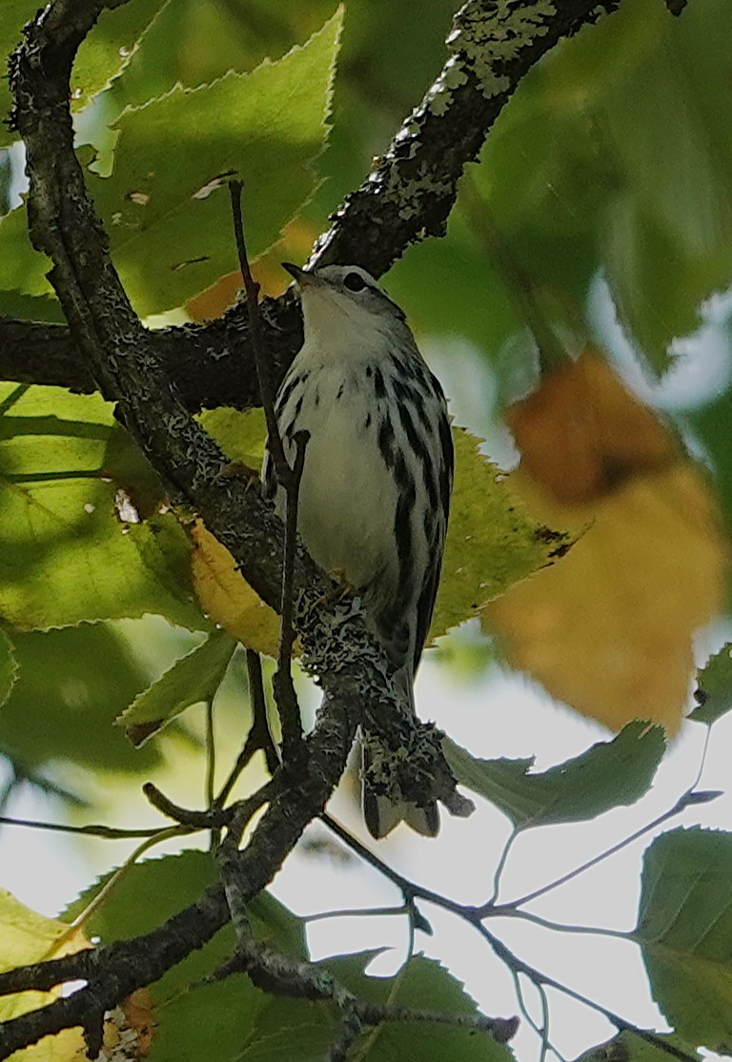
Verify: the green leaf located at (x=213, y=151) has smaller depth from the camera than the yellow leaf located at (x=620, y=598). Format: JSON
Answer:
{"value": true}
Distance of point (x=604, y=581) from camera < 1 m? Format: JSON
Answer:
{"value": true}
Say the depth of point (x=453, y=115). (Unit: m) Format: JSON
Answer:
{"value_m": 0.454}
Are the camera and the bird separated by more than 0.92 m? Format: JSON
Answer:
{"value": false}
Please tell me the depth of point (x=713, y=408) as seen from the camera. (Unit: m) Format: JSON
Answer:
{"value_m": 0.499}
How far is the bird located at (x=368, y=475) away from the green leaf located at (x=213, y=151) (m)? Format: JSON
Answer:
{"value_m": 0.140}
